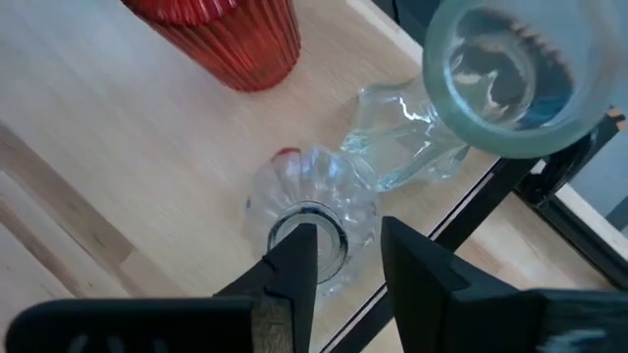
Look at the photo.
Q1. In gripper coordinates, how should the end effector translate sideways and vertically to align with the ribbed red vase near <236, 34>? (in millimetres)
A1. 41mm left; 64mm up

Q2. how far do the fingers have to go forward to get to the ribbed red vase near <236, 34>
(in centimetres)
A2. 3.2cm

